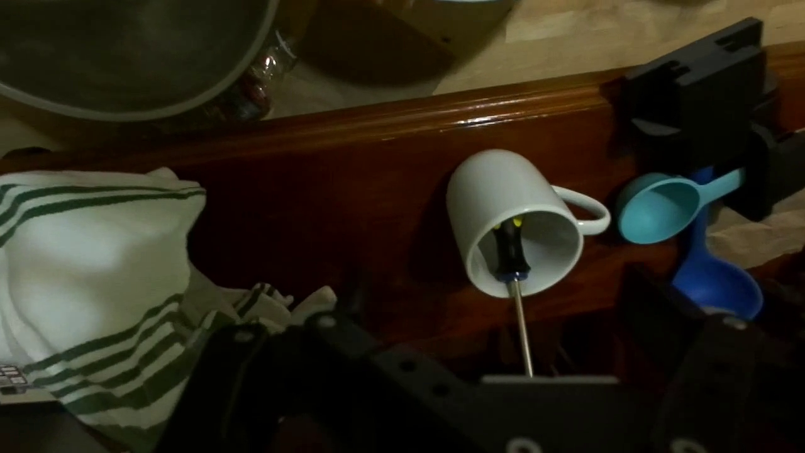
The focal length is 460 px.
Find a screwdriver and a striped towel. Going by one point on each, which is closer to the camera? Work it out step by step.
Screwdriver: at (511, 251), depth ≈ 33.3 cm
Striped towel: at (107, 251), depth ≈ 27.8 cm
Depths: 27.8 < 33.3
Answer: striped towel
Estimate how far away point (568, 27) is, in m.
0.484
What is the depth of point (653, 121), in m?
0.352
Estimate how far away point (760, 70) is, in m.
0.316
